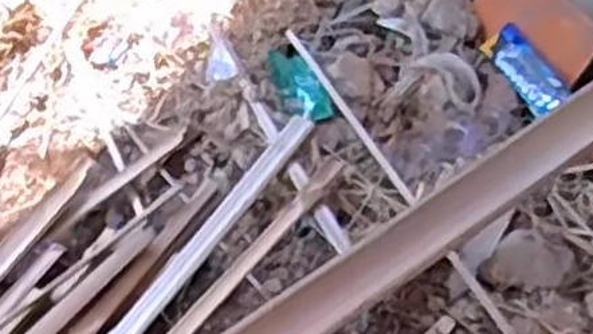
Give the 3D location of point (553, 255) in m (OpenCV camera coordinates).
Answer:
(0.259, 0.089, 0.980)

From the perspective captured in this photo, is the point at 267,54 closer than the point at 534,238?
No

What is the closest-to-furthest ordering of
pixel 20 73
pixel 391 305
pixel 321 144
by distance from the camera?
pixel 391 305 → pixel 321 144 → pixel 20 73

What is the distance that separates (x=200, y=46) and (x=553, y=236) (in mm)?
490

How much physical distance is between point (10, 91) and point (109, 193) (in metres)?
0.226

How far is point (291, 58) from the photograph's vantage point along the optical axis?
3.825ft

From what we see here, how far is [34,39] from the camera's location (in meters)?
1.234

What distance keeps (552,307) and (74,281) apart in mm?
475

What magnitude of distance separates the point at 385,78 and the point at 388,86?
1.3 centimetres

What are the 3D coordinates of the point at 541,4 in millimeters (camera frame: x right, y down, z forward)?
(290, -192, 1152)

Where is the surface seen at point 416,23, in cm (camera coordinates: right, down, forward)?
(14.9, -17.8, 120.0)

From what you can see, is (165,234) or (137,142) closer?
(165,234)

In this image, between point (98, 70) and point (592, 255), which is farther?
point (98, 70)

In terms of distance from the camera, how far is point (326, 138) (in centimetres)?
109.7

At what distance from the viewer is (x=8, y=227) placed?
3.501 ft

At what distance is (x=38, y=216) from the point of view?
3.379 ft

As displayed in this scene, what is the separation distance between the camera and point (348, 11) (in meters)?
1.216

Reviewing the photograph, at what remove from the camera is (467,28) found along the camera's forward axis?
1.192 metres

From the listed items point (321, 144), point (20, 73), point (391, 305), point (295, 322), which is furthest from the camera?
point (20, 73)

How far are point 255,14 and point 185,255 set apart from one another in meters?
0.365

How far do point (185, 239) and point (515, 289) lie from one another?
0.339 m

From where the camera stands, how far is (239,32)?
119.9 cm

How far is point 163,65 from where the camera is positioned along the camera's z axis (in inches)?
47.32
